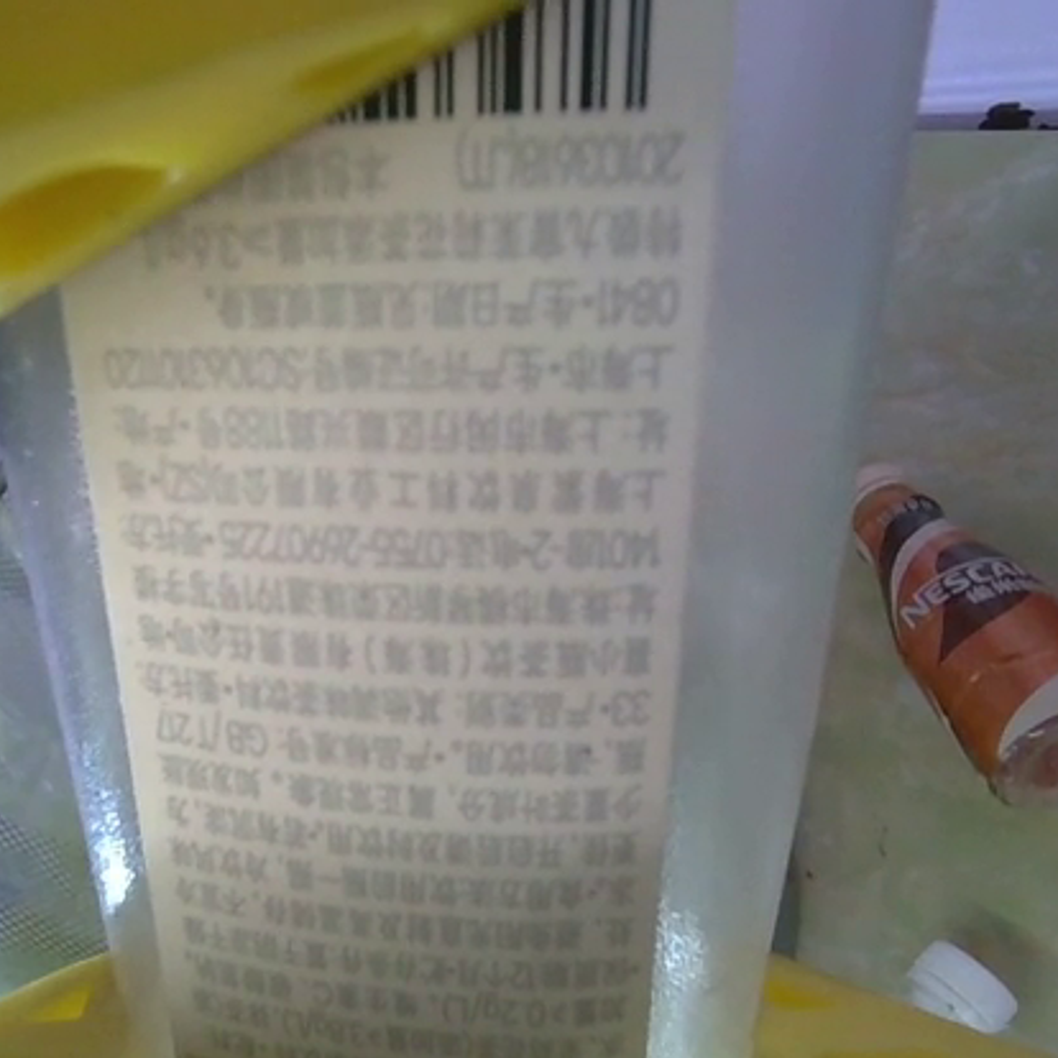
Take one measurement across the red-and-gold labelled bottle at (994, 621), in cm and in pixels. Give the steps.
True size ≈ 5.5 cm
Edge pixels: (917, 683), (1041, 584)
Size in the image = √((1041 - 917)² + (683 - 584)²) = 159 px
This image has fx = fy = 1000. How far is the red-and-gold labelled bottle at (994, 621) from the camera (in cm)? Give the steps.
Distance = focal length · true size / size in the image = 1000 · 5.5 / 159 = 34.6 cm
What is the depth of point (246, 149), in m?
0.04
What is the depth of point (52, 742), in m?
0.37
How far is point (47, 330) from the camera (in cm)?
5.3
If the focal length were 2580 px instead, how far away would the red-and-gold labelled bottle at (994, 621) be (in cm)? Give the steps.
Distance = focal length · true size / size in the image = 2580 · 5.5 / 159 = 89.2 cm
